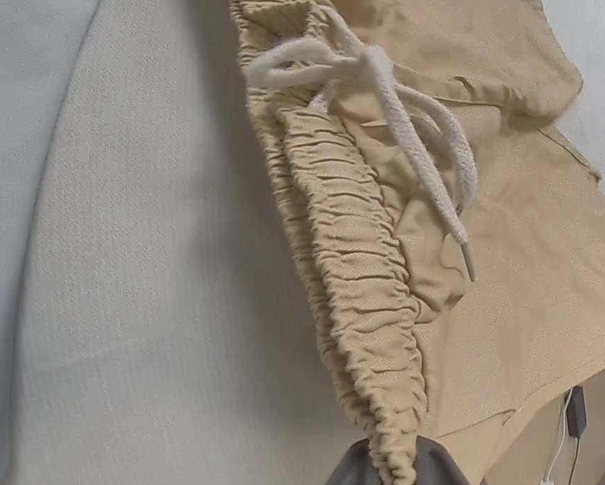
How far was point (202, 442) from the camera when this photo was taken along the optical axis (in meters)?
0.148

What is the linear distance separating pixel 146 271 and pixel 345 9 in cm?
16.5

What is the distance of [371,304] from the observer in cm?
9.0

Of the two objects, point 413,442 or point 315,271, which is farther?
point 315,271

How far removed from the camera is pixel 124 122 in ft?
0.493

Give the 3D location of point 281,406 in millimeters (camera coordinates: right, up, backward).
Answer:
(-12, -78, -167)

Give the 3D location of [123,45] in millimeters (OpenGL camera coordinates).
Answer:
(-85, 88, -152)

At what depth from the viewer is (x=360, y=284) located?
92 millimetres

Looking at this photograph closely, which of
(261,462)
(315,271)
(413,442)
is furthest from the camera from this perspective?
(261,462)

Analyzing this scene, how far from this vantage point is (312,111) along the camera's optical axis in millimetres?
120

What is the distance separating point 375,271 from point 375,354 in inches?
0.88

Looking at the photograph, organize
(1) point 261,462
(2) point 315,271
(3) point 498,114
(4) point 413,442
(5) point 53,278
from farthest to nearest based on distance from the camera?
(3) point 498,114, (1) point 261,462, (5) point 53,278, (2) point 315,271, (4) point 413,442

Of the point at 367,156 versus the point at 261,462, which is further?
the point at 261,462

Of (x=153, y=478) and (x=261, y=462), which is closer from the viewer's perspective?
(x=153, y=478)

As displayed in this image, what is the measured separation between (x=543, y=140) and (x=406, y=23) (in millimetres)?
209

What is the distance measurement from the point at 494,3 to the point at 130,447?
0.471 metres

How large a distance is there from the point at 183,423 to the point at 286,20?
16.9 cm

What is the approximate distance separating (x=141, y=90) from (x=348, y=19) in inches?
4.53

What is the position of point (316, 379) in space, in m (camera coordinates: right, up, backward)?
(0.005, -0.069, -0.178)

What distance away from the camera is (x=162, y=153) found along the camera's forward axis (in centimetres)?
15.7

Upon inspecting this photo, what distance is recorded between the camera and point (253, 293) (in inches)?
6.64

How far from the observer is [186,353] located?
0.496 ft

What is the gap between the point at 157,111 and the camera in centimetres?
15.8
